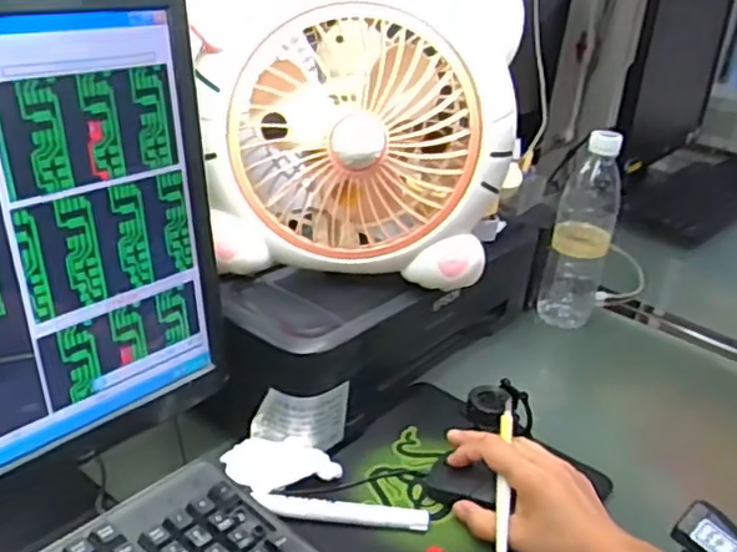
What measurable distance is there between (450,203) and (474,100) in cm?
8.4

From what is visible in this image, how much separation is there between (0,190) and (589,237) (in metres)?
0.68

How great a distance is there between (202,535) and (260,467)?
10.3 centimetres

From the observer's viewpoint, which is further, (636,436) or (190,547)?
(636,436)

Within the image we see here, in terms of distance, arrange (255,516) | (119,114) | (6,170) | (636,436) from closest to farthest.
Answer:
(6,170)
(119,114)
(255,516)
(636,436)

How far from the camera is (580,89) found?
6.719ft

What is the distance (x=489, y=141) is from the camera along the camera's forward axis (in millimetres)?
600

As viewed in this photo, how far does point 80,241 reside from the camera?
1.544 ft

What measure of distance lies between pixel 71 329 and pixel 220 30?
24.2cm

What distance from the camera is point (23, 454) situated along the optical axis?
1.511 feet

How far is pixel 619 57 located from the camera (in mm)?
1938

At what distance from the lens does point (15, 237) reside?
43.6 centimetres

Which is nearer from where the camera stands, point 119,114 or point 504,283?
point 119,114

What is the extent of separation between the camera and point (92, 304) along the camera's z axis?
48.6 cm

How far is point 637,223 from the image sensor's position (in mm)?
1368

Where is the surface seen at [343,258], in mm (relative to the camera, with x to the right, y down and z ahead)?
(-21, -14, 621)

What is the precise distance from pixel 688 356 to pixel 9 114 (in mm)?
772

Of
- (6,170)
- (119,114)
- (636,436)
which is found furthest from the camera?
(636,436)

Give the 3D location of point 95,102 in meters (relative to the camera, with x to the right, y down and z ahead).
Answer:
(-0.168, -0.107, 0.460)

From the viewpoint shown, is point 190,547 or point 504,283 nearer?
point 190,547

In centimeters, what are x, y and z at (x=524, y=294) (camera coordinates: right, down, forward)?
(18.8, 2.3, 88.8)

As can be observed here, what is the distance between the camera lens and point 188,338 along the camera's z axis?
0.56m

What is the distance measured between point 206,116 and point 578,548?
41.8 cm
